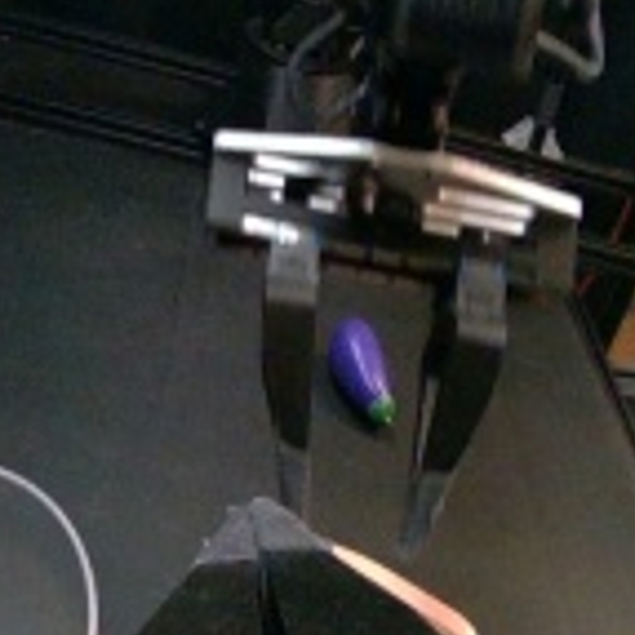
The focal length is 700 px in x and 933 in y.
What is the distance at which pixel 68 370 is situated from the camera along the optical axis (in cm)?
57.2

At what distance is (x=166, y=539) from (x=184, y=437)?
0.083 m

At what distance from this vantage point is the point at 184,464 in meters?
0.534

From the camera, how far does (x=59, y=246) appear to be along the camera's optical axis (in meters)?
0.688

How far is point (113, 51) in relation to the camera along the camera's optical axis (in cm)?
100.4

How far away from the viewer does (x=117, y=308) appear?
25.27 inches

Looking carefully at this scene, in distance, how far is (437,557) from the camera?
0.561 meters

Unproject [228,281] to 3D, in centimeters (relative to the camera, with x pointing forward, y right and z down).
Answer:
(70.5, -9.1, -2.7)

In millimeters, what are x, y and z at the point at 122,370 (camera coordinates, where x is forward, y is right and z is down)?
(587, -169, 34)

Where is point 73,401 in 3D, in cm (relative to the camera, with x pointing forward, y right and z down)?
(54.9, -20.0, 5.1)

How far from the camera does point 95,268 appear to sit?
675 millimetres

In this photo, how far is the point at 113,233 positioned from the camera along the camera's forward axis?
28.45 inches

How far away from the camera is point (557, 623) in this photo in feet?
1.778
